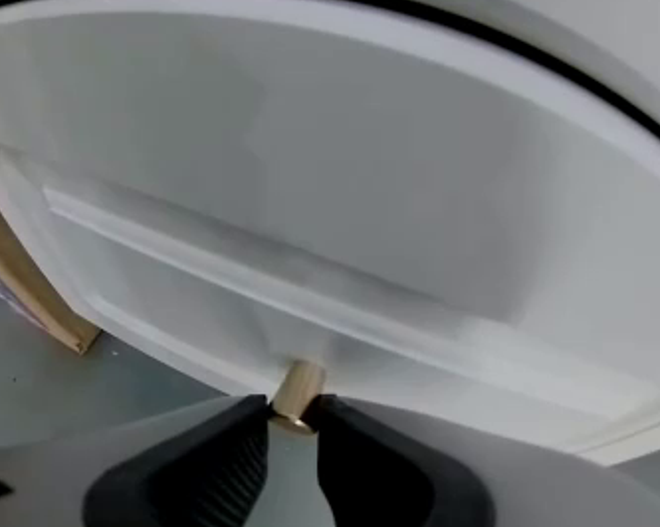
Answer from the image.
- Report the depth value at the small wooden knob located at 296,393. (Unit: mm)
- That's 110 mm.
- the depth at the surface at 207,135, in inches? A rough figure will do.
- The camera is 2 in from the surface at 207,135.
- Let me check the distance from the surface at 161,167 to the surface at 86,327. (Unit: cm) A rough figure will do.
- My estimate is 27 cm.
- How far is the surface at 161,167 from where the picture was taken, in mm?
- Depth: 59 mm.
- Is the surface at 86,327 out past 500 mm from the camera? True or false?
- false
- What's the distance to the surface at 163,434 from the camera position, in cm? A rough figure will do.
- Its depth is about 7 cm.
